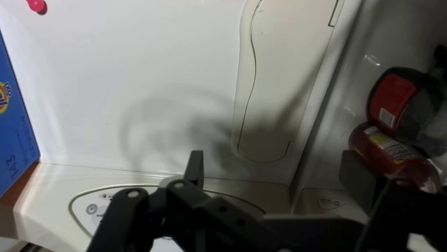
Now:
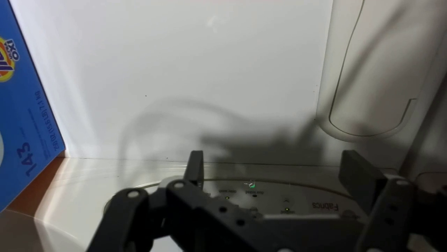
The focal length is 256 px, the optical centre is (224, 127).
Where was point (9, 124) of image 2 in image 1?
[2, 142]
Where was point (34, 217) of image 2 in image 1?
[13, 209]
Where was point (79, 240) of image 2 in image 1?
[51, 227]
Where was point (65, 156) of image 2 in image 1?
[39, 162]
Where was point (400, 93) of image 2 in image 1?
[282, 137]
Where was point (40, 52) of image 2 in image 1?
[27, 88]
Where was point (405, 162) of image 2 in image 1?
[293, 180]
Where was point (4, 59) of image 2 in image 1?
[2, 97]
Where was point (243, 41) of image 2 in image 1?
[178, 95]
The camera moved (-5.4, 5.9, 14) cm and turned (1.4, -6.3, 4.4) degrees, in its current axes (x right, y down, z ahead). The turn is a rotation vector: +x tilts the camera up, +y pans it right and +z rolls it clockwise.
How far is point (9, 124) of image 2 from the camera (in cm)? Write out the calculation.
Match in image 1: (2, 142)
Lens distortion: small
With the camera's turn undone = (2, 142) rotated by (-1.4, 6.3, -4.4) degrees = (49, 161)
Shift in x = 49 - 9 = 40 px
Pixels from centre = 49 - 224 = -175 px
Depth = (focal length × move right - pixels from centre × move ahead) / shift = (256 × (-5.4) - (-175) × 14) / 40 = (-1382.4 - (-2450)) / 40 = 1067.6 / 40 = 26.7 cm
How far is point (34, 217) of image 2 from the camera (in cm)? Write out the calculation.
Match in image 1: (13, 209)
Lens distortion: small
With the camera's turn undone = (13, 209) rotated by (-1.4, 6.3, -4.4) degrees = (61, 223)
Shift in x = 61 - 34 = 27 px
Pixels from centre = 61 - 224 = -163 px
Depth = (focal length × move right - pixels from centre × move ahead) / shift = (256 × (-5.4) - (-163) × 14) / 27 = (-1382.4 - (-2282)) / 27 = 899.6 / 27 = 33.3 cm
